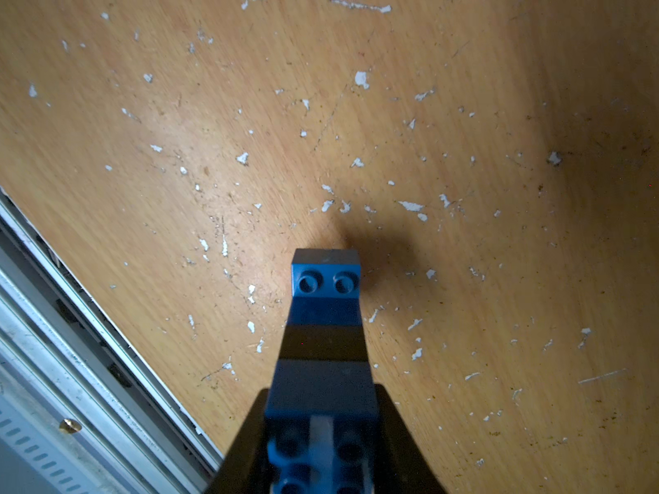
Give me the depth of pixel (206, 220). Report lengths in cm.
17.4 centimetres
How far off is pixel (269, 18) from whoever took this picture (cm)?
13.9 centimetres
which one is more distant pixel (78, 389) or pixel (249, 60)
Pixel (78, 389)
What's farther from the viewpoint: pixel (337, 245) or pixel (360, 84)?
Pixel (337, 245)
